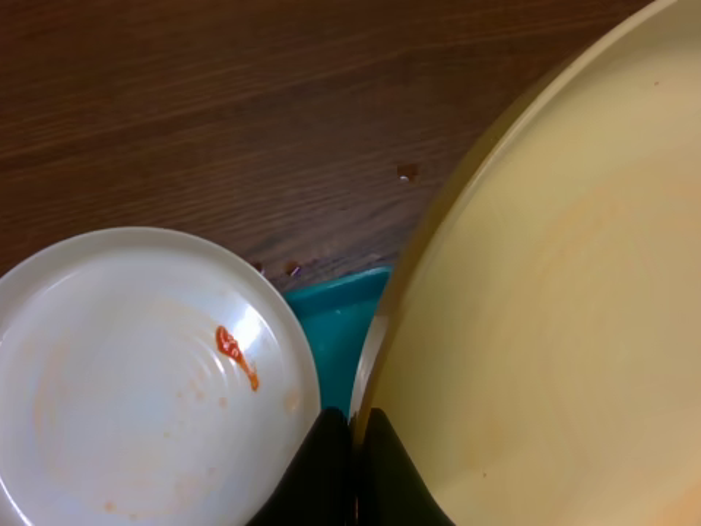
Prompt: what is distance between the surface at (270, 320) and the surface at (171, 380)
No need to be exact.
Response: Around 65 mm, point to point.

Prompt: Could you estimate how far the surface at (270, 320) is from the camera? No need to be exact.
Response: The camera is 255 mm from the surface at (270, 320).

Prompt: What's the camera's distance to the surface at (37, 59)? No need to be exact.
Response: Maybe 311 mm.

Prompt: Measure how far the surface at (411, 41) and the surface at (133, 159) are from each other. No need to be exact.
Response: 205 mm

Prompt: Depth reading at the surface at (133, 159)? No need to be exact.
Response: About 301 mm from the camera.

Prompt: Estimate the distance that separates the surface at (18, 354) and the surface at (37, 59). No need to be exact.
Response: That's roughly 198 mm.

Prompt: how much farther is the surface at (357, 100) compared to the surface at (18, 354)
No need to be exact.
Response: Around 81 mm, I think.

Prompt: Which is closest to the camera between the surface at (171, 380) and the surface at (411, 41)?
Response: Going with the surface at (171, 380).

